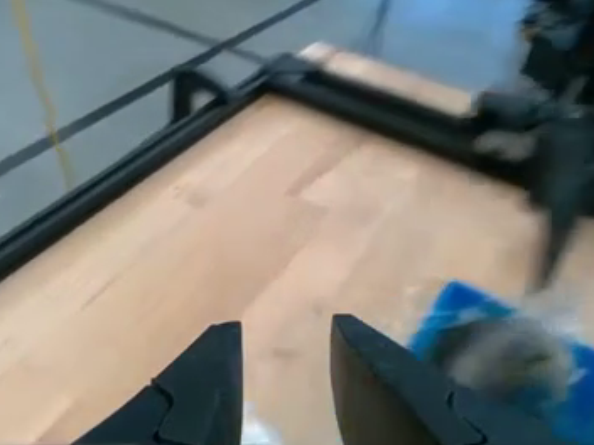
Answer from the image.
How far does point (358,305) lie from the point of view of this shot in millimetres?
415 mm
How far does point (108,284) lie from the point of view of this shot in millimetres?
389 mm
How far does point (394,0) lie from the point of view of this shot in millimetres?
3453 mm
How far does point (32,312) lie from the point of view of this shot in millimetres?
357 mm
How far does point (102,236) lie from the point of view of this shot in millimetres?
425 mm
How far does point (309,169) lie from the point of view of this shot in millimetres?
541 mm
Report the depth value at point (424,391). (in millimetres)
75 mm
